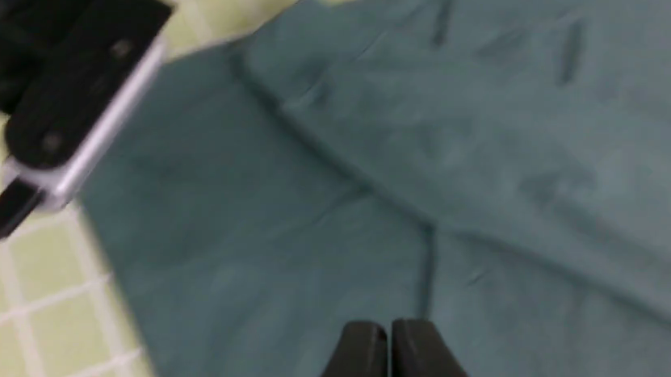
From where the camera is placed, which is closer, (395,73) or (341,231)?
(341,231)

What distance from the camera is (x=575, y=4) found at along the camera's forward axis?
540 mm

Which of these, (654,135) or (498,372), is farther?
(654,135)

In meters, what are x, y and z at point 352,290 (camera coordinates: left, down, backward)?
(-0.010, 0.057, -0.413)

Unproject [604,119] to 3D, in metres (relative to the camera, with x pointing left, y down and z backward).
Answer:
(-0.175, -0.045, -0.471)

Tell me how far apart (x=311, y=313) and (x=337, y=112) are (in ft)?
0.468

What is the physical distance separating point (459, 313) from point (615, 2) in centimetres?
28.6

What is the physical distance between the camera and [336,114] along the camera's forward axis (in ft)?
1.578

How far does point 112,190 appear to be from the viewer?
45.5cm

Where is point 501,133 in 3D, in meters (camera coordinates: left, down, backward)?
(-0.108, -0.036, -0.470)

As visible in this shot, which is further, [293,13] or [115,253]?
[293,13]

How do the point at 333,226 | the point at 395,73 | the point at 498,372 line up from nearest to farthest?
the point at 498,372 < the point at 333,226 < the point at 395,73

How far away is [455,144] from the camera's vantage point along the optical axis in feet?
1.532

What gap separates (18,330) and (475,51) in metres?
0.340

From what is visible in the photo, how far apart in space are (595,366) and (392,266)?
0.396 ft

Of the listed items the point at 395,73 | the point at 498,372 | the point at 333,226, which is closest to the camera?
the point at 498,372

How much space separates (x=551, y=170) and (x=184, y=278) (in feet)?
0.757

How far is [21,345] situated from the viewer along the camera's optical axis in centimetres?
40.5

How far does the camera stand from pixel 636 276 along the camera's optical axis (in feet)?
1.344

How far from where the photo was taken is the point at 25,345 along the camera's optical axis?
0.404 metres

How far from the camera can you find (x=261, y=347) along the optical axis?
1.292 ft

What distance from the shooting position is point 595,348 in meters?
0.386

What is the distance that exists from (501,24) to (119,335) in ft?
1.098
